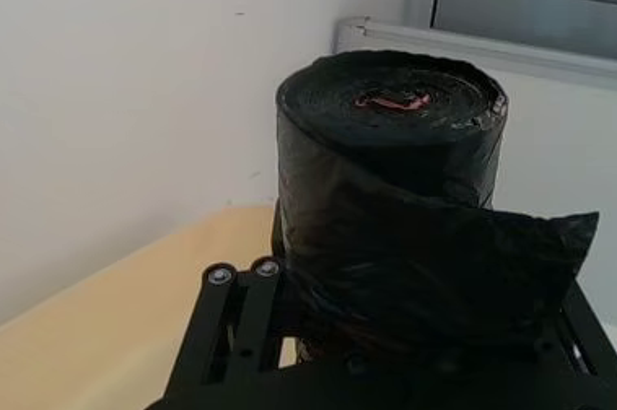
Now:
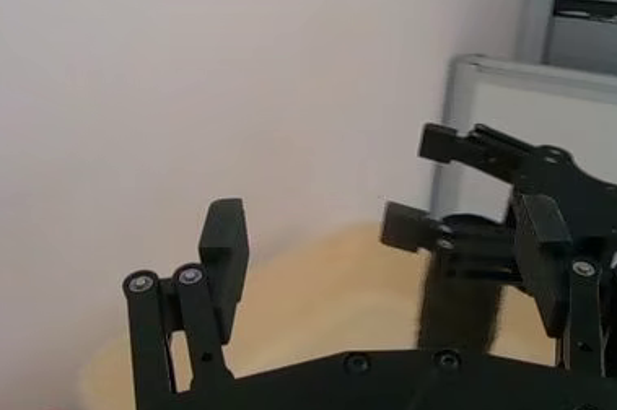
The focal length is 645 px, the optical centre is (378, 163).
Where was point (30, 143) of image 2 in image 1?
out of view
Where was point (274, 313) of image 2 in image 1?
[132, 316]
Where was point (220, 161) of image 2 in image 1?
[59, 141]
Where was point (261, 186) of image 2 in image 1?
[114, 167]
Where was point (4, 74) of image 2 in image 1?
out of view
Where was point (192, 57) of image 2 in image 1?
[13, 14]
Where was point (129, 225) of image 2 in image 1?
out of view
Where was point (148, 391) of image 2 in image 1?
on the gripper
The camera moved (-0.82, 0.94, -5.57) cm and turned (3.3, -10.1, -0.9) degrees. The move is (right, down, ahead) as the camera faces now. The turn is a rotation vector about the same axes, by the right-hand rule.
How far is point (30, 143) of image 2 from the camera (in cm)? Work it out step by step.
In image 1: out of view, so can't triangulate
Depth by eye ≈ 36.3 cm
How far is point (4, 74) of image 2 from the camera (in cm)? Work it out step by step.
In image 1: out of view, so can't triangulate
Depth by eye ≈ 34.2 cm
